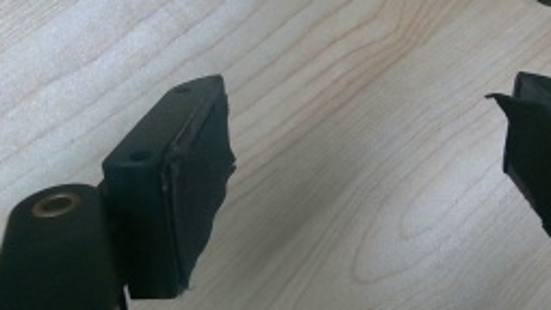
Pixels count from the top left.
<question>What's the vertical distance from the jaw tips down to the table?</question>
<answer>5.6 cm.</answer>
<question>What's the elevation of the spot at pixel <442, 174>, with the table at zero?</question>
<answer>0.0 cm.</answer>
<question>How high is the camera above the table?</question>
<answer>16.0 cm.</answer>
